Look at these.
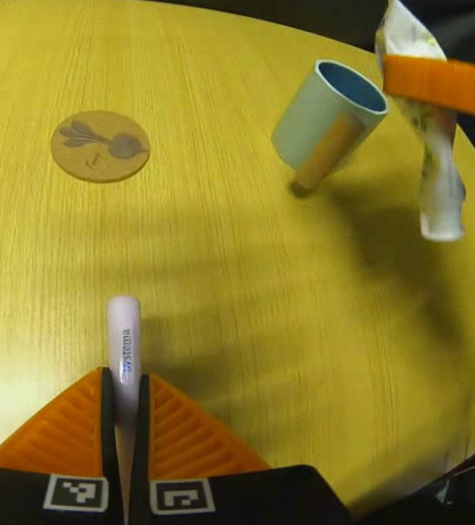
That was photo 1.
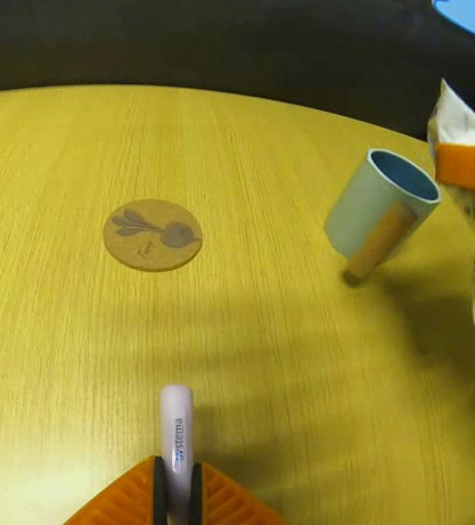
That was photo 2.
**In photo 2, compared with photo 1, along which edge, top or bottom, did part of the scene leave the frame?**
bottom

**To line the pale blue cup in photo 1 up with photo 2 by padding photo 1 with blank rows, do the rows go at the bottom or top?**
top

